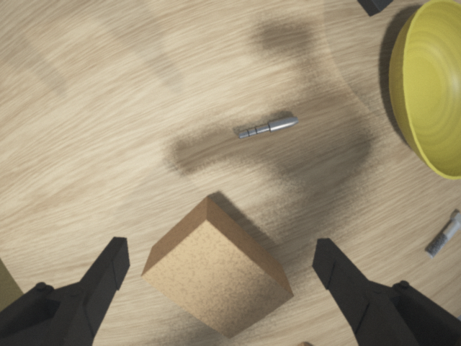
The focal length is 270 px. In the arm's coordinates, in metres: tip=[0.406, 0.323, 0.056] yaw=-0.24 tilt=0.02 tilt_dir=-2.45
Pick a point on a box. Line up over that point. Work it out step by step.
Box: at (217, 271)
Spot straight below the gripper: (217, 182)
Error right in the image ≈ 0.001 m
Error up in the image ≈ -0.063 m
Image right, in the arm's axes = (cos(yaw), sin(yaw)) = (cos(-0.24), sin(-0.24)) = (0.971, -0.238)
Image up, in the arm's axes = (-sin(yaw), cos(yaw)) = (0.238, 0.971)
Move = error right × image right + error up × image up = 0.001 × (0.971, -0.238) + (-0.063) × (0.238, 0.971) = (-0.014, -0.061) m
Goal = tip + move = (0.406, 0.323) + (-0.014, -0.061) = (0.392, 0.262) m
Distance to move = √((-0.014)² + (-0.061)²) = 0.063 m
Lined up to begin with (within 0.02 m)? 0.063 ≥ 0.02, so no
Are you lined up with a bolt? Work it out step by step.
Bolt: at (447, 233)
Spot straight below the gripper: (217, 182)
Error right in the image ≈ 0.324 m
Error up in the image ≈ -0.066 m
Image right, in the arm's axes = (cos(yaw), sin(yaw)) = (cos(-0.24), sin(-0.24)) = (0.971, -0.238)
Image up, in the arm's axes = (-sin(yaw), cos(yaw)) = (0.238, 0.971)
Move = error right × image right + error up × image up = 0.324 × (0.971, -0.238) + (-0.066) × (0.238, 0.971) = (0.299, -0.141) m
Goal = tip + move = (0.406, 0.323) + (0.299, -0.141) = (0.705, 0.182) m
Distance to move = √(0.299² + (-0.141)²) = 0.331 m
Lined up (within 0.02 m)? 0.331 ≥ 0.02, so no
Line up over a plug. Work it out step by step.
Plug: at (270, 127)
Spot straight below the gripper: (217, 182)
Error right in the image ≈ 0.046 m
Error up in the image ≈ 0.057 m
Image right, in the arm's axes = (cos(yaw), sin(yaw)) = (cos(-0.24), sin(-0.24)) = (0.971, -0.238)
Image up, in the arm's axes = (-sin(yaw), cos(yaw)) = (0.238, 0.971)
Move = error right × image right + error up × image up = 0.046 × (0.971, -0.238) + 0.057 × (0.238, 0.971) = (0.058, 0.044) m
Goal = tip + move = (0.406, 0.323) + (0.058, 0.044) = (0.464, 0.367) m
Distance to move = √(0.058² + 0.044²) = 0.073 m
Lined up to begin with (within 0.02 m)? 0.073 ≥ 0.02, so no
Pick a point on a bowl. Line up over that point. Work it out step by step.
Bowl: at (446, 88)
Spot straight below the gripper: (217, 182)
Error right in the image ≈ 0.276 m
Error up in the image ≈ 0.122 m
Image right, in the arm's axes = (cos(yaw), sin(yaw)) = (cos(-0.24), sin(-0.24)) = (0.971, -0.238)
Image up, in the arm's axes = (-sin(yaw), cos(yaw)) = (0.238, 0.971)
Move = error right × image right + error up × image up = 0.276 × (0.971, -0.238) + 0.122 × (0.238, 0.971) = (0.297, 0.053) m
Goal = tip + move = (0.406, 0.323) + (0.297, 0.053) = (0.703, 0.376) m
Distance to move = √(0.297² + 0.053²) = 0.302 m
Lined up to begin with (within 0.02 m)? 0.302 ≥ 0.02, so no
